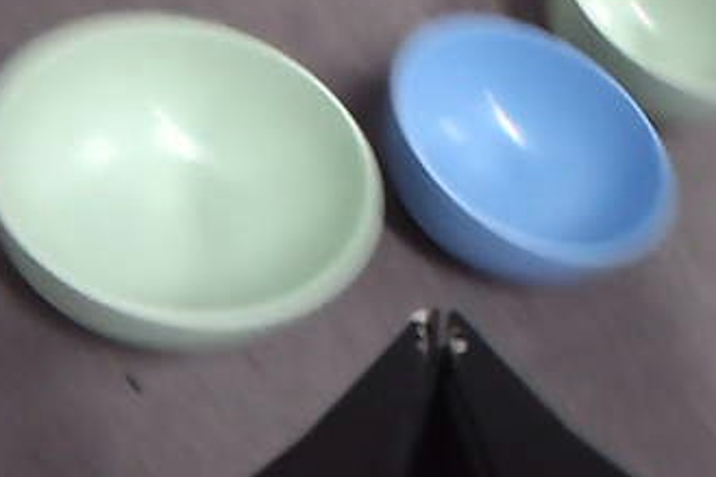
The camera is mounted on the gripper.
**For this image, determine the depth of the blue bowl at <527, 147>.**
49.6 cm.

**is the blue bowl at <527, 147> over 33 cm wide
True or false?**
False.

